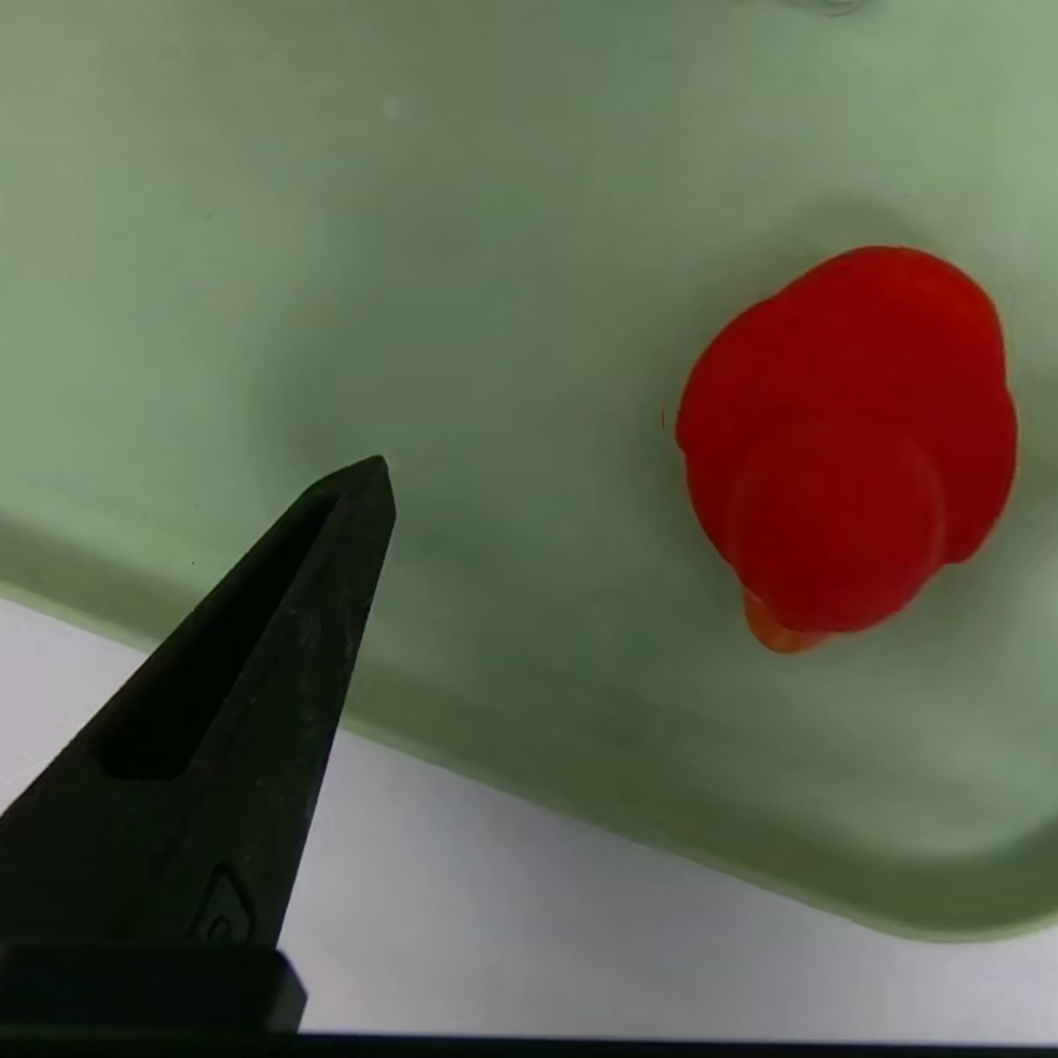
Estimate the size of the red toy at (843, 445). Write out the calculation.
True span ≈ 4.4 cm
Endpoints: (698, 516), (1004, 368)
Apparent span = sqrt((1004 - 698)^2 + (516 - 368)^2) = 340 px
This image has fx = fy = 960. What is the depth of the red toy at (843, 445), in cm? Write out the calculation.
Depth = focal length * true span / apparent span = 960 * 4.4 / 340 = 12.4 cm
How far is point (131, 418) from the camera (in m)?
0.154
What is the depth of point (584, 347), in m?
0.147
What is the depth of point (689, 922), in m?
0.169
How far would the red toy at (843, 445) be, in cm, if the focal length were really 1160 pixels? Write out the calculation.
Depth = focal length * true span / apparent span = 1160 * 4.4 / 340 = 15.0 cm
